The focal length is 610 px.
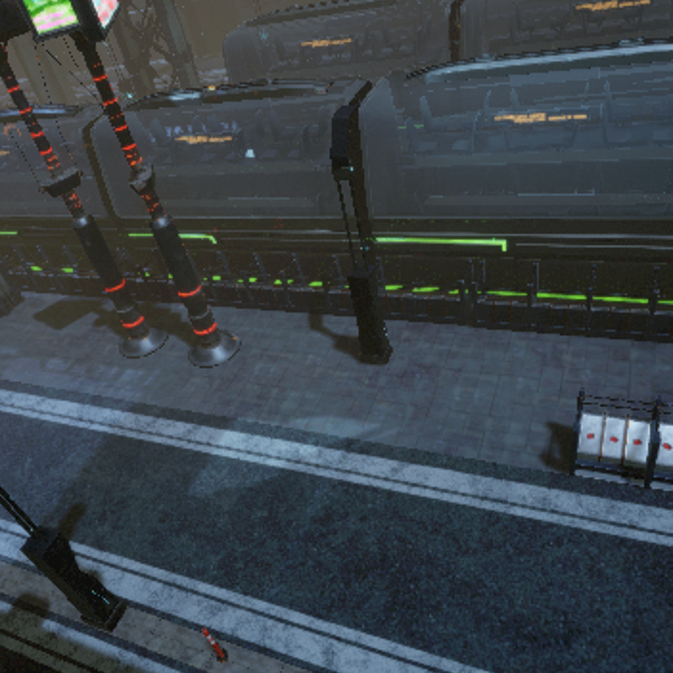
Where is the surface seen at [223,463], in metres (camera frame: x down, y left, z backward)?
(2.79, 2.49, -13.11)

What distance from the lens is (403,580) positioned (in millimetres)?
10310

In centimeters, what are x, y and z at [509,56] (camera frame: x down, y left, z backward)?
(-590, -362, -1370)

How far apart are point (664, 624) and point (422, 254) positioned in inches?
384

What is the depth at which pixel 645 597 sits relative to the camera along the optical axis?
944 centimetres

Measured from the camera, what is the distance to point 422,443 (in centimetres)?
1253

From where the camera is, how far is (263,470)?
1274 centimetres

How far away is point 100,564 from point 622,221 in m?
12.9

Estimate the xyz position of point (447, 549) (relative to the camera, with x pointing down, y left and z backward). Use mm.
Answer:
(3737, -1915, -10614)

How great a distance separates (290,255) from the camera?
17.6 metres

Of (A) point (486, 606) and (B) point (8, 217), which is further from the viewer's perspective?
(B) point (8, 217)

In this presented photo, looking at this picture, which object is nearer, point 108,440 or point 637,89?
point 108,440

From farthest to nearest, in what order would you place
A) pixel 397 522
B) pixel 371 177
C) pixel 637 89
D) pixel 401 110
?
pixel 401 110
pixel 637 89
pixel 371 177
pixel 397 522

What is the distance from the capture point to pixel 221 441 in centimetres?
1362

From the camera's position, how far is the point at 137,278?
61.0 ft

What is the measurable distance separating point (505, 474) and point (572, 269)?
5792 millimetres

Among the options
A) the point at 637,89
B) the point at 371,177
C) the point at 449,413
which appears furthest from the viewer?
the point at 637,89

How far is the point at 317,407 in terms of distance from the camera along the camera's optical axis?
13.9 m

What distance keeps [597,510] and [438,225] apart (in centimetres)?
761

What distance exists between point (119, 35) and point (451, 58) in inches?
625

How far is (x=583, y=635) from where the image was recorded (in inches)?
360

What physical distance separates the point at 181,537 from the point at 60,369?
7.72m

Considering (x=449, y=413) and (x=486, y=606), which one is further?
(x=449, y=413)
